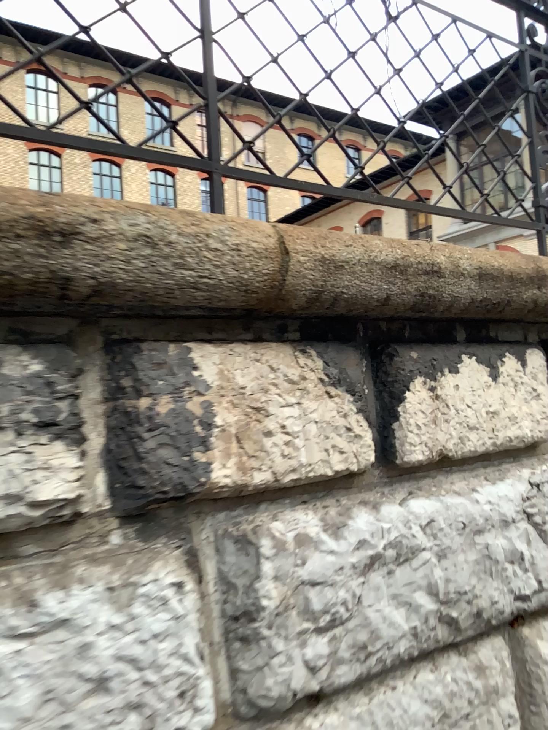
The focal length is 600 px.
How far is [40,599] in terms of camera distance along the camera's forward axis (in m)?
1.01

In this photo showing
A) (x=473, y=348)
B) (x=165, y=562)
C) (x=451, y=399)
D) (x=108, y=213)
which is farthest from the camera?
(x=473, y=348)

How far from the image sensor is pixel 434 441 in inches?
64.4

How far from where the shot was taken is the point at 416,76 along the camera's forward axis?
1.89m

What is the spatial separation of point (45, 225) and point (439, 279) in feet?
3.14

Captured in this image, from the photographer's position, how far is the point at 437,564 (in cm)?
152

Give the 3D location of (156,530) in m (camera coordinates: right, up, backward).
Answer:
(-0.23, -0.35, -1.22)

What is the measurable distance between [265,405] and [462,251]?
68 cm

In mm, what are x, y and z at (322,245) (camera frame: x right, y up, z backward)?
(107, 240, -1295)

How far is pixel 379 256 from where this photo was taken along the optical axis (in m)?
1.39

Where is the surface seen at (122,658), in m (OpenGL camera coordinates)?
(-0.27, -0.53, -1.07)

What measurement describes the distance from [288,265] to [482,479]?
95cm

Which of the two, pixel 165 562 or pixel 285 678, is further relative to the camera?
pixel 285 678

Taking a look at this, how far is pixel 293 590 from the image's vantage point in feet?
4.24

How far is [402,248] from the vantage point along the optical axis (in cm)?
144

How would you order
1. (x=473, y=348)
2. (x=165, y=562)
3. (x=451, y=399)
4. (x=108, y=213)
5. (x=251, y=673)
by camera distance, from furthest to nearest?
1. (x=473, y=348)
2. (x=451, y=399)
3. (x=251, y=673)
4. (x=165, y=562)
5. (x=108, y=213)

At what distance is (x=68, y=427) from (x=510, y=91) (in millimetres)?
1924

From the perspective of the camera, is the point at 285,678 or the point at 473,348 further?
the point at 473,348

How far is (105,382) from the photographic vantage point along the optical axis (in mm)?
1184

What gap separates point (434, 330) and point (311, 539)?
2.54 feet

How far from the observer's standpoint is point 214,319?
1.36 meters

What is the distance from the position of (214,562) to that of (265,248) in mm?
670

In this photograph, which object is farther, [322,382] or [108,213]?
[322,382]
